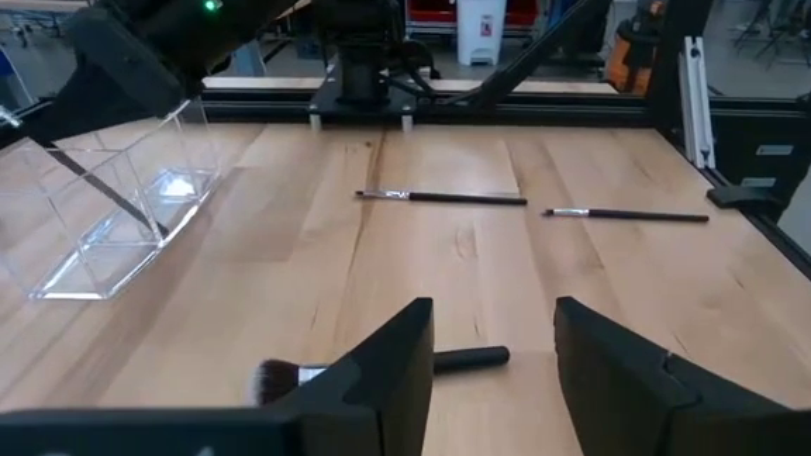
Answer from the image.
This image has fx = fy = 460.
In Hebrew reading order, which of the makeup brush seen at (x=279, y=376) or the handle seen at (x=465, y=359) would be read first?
The handle.
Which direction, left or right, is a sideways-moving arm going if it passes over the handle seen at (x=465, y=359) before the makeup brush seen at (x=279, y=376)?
Left.
